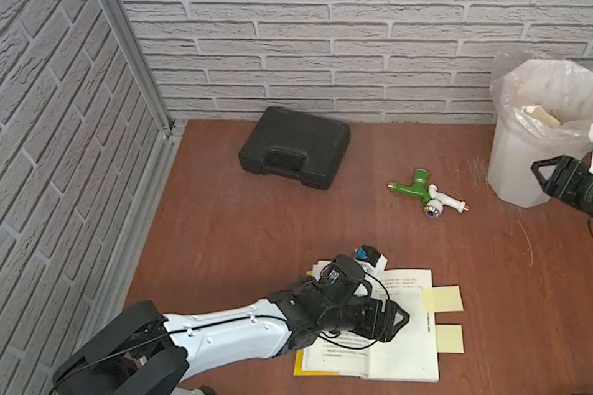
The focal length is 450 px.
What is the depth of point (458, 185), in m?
1.109
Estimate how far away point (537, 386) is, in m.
0.822
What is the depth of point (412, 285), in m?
0.910
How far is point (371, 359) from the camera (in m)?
0.830
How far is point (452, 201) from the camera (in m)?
1.047
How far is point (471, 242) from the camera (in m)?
1.009
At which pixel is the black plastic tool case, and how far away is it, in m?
(310, 148), 1.089 m
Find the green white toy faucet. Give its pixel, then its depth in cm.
(421, 186), 107.8 cm
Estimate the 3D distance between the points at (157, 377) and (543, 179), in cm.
59.0
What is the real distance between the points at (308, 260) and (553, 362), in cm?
51.9
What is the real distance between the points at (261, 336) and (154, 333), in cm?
13.3
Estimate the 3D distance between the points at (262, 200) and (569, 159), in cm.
68.2
